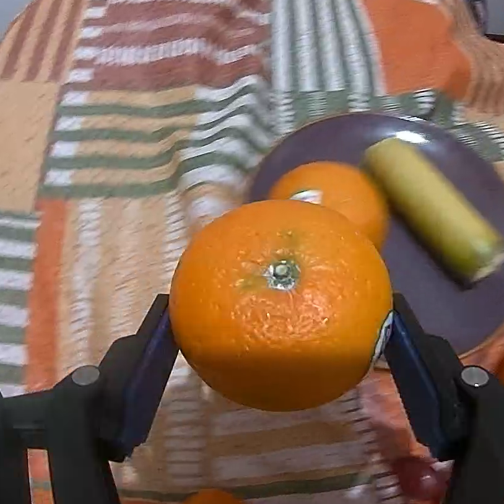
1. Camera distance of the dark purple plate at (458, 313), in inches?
8.0
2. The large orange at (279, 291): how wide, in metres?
0.057
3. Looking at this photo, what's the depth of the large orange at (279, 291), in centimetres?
8.7
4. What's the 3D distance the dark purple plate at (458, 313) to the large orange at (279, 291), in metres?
0.162
